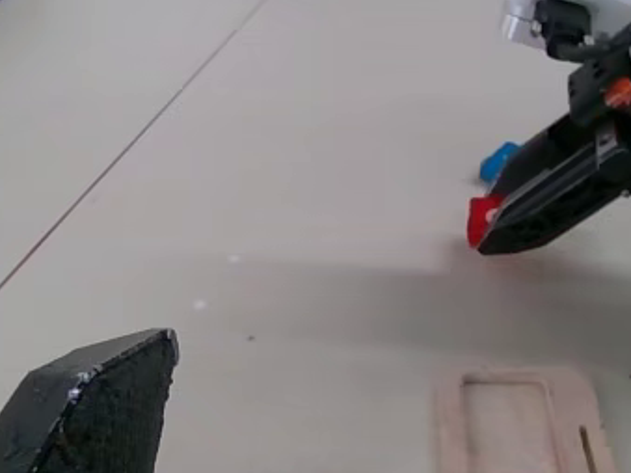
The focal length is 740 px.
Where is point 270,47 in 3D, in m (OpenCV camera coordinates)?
(-0.030, -0.131, 0.525)

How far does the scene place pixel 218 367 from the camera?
281mm

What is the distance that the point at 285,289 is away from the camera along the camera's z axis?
0.318 m

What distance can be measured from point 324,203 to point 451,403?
140mm

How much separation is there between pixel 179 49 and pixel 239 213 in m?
0.210

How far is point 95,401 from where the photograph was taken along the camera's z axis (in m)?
0.076

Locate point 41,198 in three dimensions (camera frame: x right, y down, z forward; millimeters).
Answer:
(-138, -19, 382)

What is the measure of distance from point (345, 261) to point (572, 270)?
3.99 inches

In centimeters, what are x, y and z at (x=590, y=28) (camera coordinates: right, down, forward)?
(10.4, -7.8, 27.7)

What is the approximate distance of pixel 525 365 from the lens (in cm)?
27.4

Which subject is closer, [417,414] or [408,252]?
[417,414]

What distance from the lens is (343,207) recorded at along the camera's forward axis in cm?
36.5

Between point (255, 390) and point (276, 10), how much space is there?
0.390m

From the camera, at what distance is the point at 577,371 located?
10.56 inches

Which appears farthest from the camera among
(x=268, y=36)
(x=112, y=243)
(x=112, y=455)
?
(x=268, y=36)

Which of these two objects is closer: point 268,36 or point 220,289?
point 220,289

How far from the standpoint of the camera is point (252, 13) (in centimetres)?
57.8

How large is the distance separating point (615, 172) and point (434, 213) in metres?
0.102

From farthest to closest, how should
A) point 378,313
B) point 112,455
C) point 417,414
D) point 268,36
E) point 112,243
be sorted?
point 268,36, point 112,243, point 378,313, point 417,414, point 112,455

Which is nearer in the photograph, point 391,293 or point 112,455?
point 112,455

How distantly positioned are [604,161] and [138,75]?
1.071ft

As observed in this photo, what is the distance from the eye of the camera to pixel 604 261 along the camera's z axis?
0.323 m

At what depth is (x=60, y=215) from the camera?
1.211 ft
